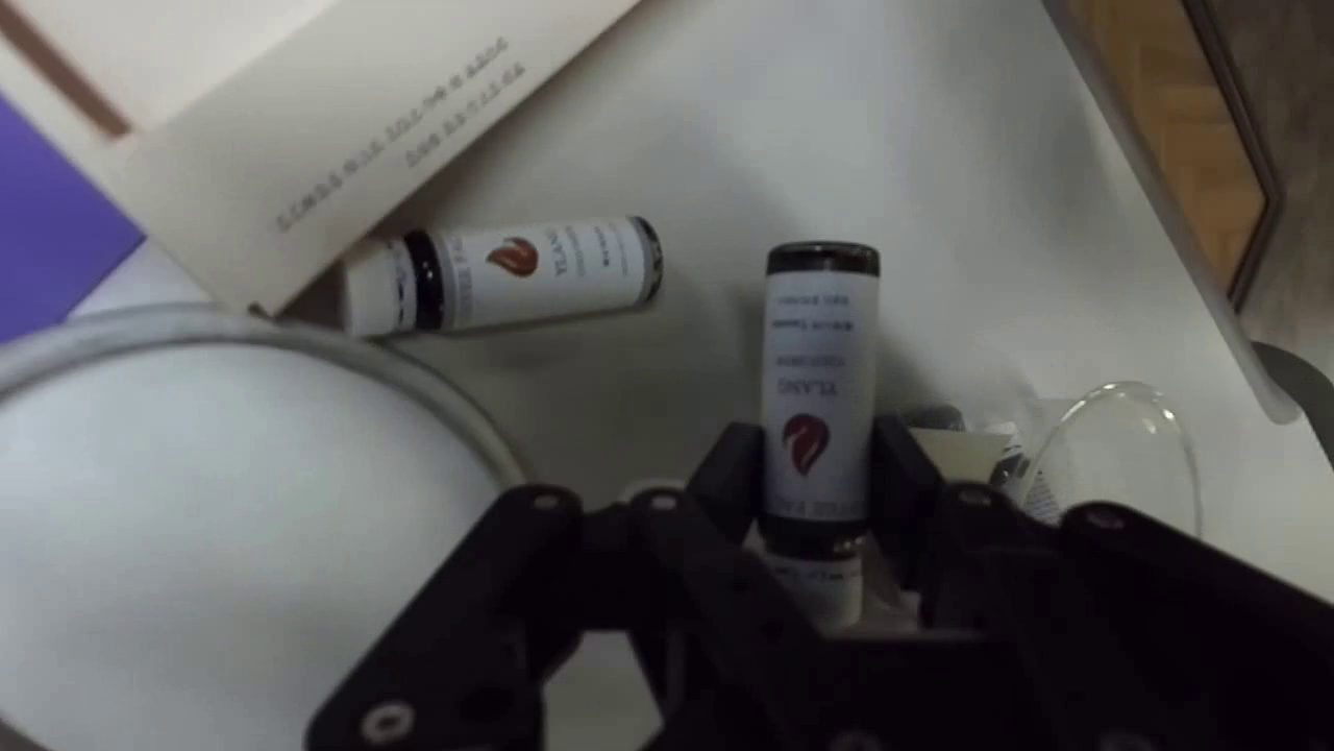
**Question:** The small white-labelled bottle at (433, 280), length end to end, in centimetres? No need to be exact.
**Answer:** ~8 cm.

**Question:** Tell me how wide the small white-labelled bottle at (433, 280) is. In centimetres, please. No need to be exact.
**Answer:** ~2 cm.

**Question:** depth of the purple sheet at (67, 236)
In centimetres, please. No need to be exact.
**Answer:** ~15 cm.

